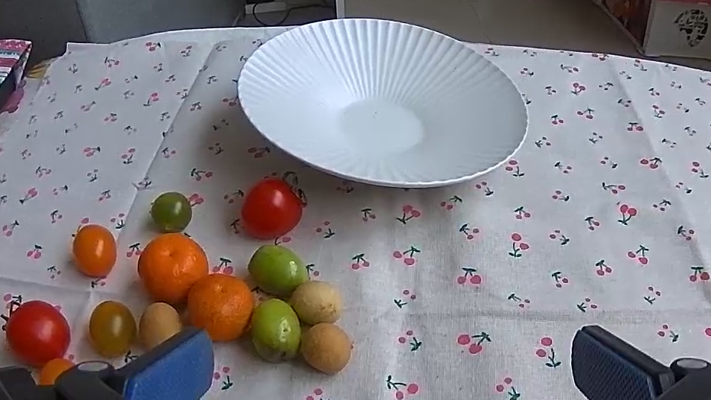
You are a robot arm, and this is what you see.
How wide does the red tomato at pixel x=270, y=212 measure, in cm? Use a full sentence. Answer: In reality, the red tomato at pixel x=270, y=212 is 3.9 centimetres wide.
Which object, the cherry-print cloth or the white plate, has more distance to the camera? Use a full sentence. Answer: Ranking the cherry-print cloth and the white plate by depth, the farther comes out as the white plate.
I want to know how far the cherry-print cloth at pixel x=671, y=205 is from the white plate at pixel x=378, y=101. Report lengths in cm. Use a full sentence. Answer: Between the cherry-print cloth at pixel x=671, y=205 and the white plate at pixel x=378, y=101, the distance is 23.8 centimetres.
